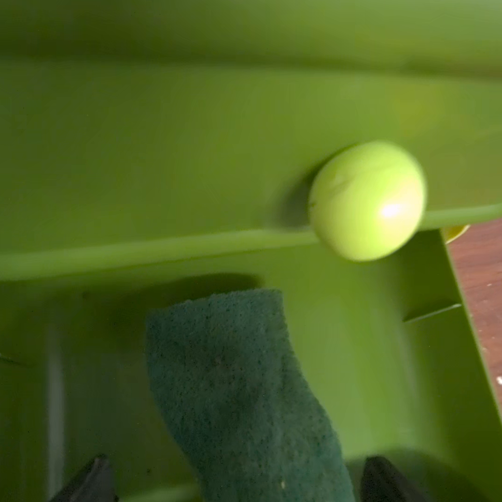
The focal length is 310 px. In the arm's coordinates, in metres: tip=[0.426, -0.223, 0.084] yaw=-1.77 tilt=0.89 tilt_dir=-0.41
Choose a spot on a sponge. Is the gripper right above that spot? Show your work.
Sponge: at (239, 391)
Spot straight below the gripper: (217, 447)
Error right in the picture ~ 0.007 m
Error up in the picture ~ 0.019 m
Picture right, in the arm's axes = (cos(yaw), sin(yaw)) = (cos(-1.77), sin(-1.77)) = (-0.198, -0.980)
Picture up, in the arm's axes = (-sin(yaw), cos(yaw)) = (0.980, -0.198)
Move = error right * picture right + error up * picture up = 0.007 * (-0.198, -0.980) + 0.019 * (0.980, -0.198) = (0.017, -0.011) m
Target = tip + move = (0.426, -0.223) + (0.017, -0.011) = (0.443, -0.234) m
Length of the move = sqrt(0.017**2 + (-0.011)**2) = 0.02025 m
Lined up (within 0.02 m)? 0.02025 >= 0.02, so no
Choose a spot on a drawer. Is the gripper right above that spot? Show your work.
Drawer: at (418, 368)
Spot straight below the gripper: (217, 447)
Error right in the picture ~ 0.112 m
Error up in the picture ~ 0.033 m
Picture right, in the arm's axes = (cos(yaw), sin(yaw)) = (cos(-1.77), sin(-1.77)) = (-0.198, -0.980)
Picture up, in the arm's axes = (-sin(yaw), cos(yaw)) = (0.980, -0.198)
Move = error right * picture right + error up * picture up = 0.112 * (-0.198, -0.980) + 0.033 * (0.980, -0.198) = (0.010, -0.116) m
Target = tip + move = (0.426, -0.223) + (0.010, -0.116) = (0.436, -0.339) m
Length of the move = sqrt(0.010**2 + (-0.116)**2) = 0.116 m
Lined up (within 0.02 m)? 0.116 >= 0.02, so no
